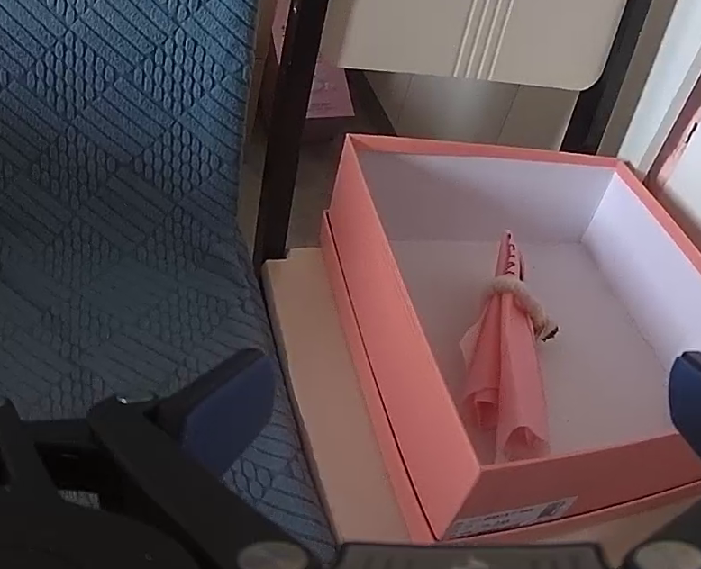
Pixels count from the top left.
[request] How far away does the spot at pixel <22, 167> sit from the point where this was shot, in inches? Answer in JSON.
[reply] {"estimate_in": 21.2}
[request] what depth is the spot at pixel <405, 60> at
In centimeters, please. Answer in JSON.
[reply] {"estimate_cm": 56.3}
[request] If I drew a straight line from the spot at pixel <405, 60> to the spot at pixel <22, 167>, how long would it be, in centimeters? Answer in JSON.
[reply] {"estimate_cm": 34.9}
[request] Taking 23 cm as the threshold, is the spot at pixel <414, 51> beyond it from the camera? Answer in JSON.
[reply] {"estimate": true}
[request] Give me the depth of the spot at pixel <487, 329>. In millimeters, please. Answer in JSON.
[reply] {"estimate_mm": 508}
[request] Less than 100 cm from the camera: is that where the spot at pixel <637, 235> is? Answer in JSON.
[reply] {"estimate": true}
